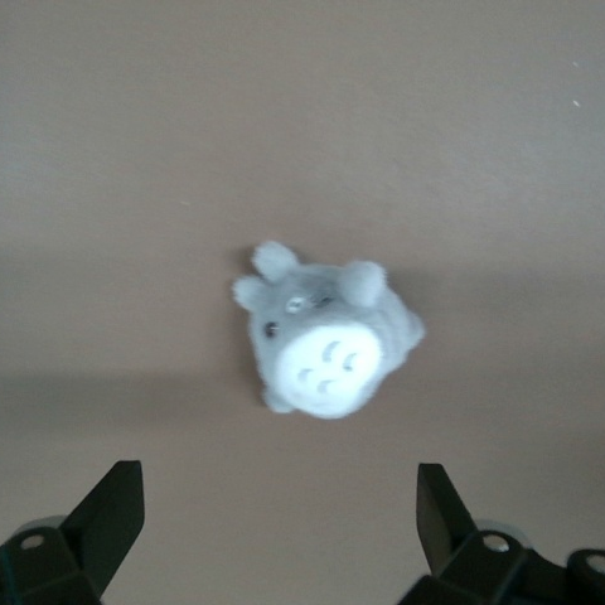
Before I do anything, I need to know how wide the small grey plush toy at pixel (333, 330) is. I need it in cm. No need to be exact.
9 centimeters.
